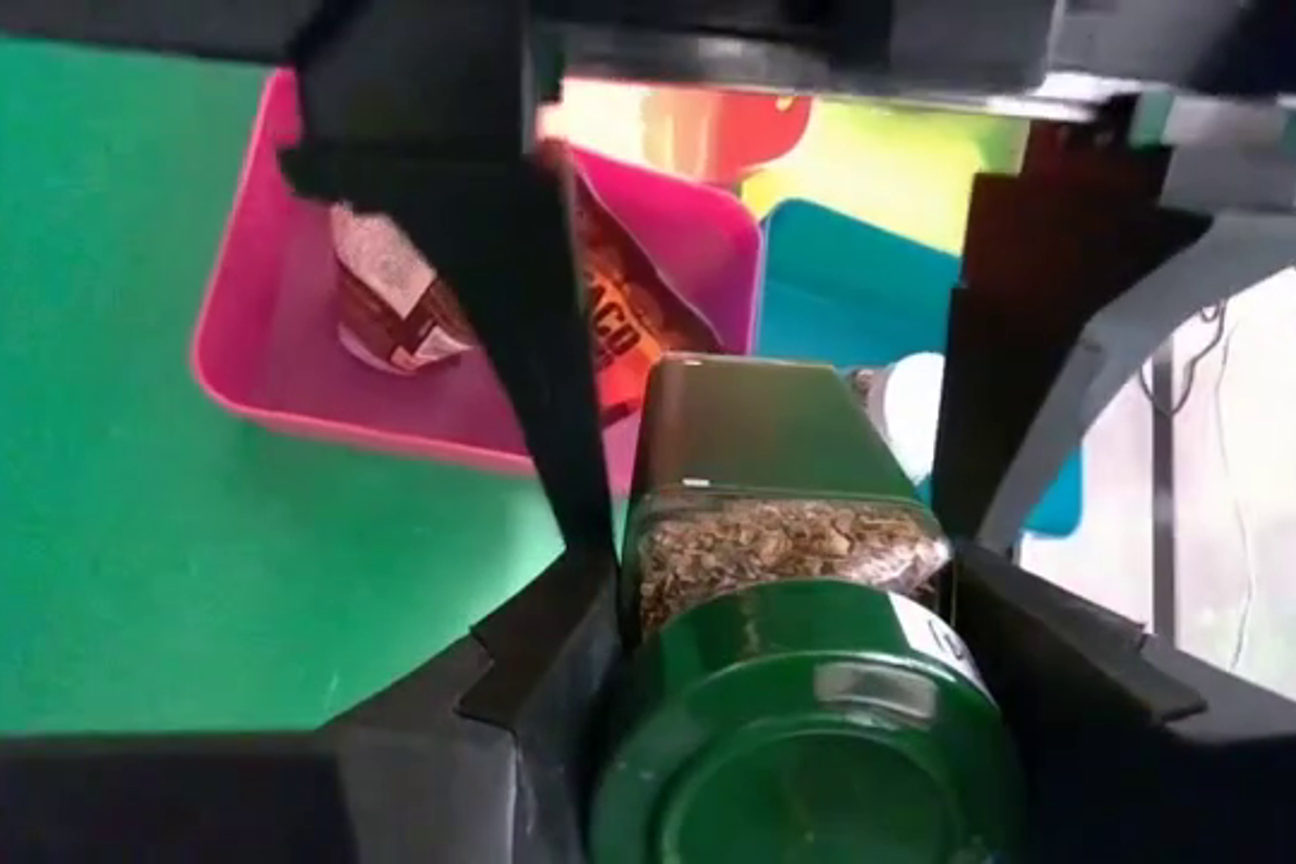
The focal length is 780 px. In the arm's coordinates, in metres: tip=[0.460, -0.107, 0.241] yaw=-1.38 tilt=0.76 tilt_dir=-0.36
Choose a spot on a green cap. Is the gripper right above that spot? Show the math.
Green cap: pixel (795, 745)
Where the gripper would land: (786, 569)
Error right in the picture ≈ -0.017 m
Error up in the picture ≈ -0.020 m
Picture right, in the arm's axes = (cos(yaw), sin(yaw)) = (cos(-1.38), sin(-1.38)) = (0.190, -0.982)
Picture up, in the arm's axes = (-sin(yaw), cos(yaw)) = (0.982, 0.190)
Move = error right × picture right + error up × picture up = -0.017 × (0.190, -0.982) + (-0.020) × (0.982, 0.190) = (-0.023, 0.013) m
Goal = tip + move = (0.460, -0.107) + (-0.023, 0.013) = (0.437, -0.094) m
Distance to move = √((-0.023)² + 0.013²) = 0.026 m
Lined up (within 0.02 m)? 0.026 ≥ 0.02, so no
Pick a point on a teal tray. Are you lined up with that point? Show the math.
Teal tray: pixel (843, 267)
Where the gripper would land: (786, 569)
Error right in the picture ≈ 0.151 m
Error up in the picture ≈ 0.169 m
Picture right, in the arm's axes = (cos(yaw), sin(yaw)) = (cos(-1.38), sin(-1.38)) = (0.190, -0.982)
Picture up, in the arm's axes = (-sin(yaw), cos(yaw)) = (0.982, 0.190)
Move = error right × picture right + error up × picture up = 0.151 × (0.190, -0.982) + 0.169 × (0.982, 0.190) = (0.195, -0.116) m
Goal = tip + move = (0.460, -0.107) + (0.195, -0.116) = (0.655, -0.223) m
Distance to move = √(0.195² + (-0.116)²) = 0.227 m
Lined up (within 0.02 m)? 0.227 ≥ 0.02, so no
